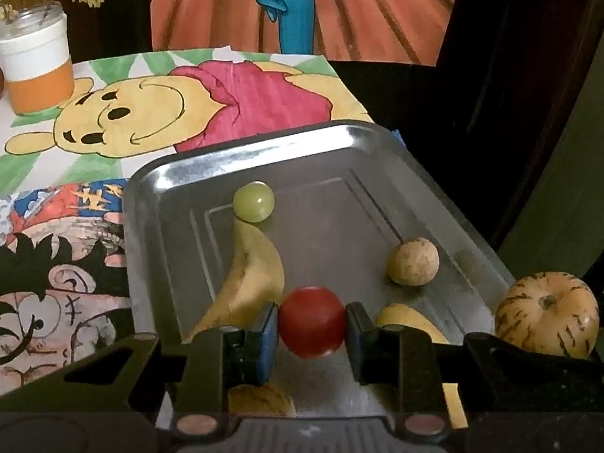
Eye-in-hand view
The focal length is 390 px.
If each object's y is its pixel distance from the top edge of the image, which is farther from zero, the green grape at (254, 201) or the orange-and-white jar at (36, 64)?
the green grape
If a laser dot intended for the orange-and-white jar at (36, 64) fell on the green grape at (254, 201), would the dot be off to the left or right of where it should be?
right
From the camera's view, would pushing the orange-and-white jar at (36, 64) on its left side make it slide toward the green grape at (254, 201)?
yes
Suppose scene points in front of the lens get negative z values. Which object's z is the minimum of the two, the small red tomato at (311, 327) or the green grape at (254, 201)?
the green grape
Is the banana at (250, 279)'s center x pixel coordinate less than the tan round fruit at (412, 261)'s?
yes
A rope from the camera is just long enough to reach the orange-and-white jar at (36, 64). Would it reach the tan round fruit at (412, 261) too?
yes
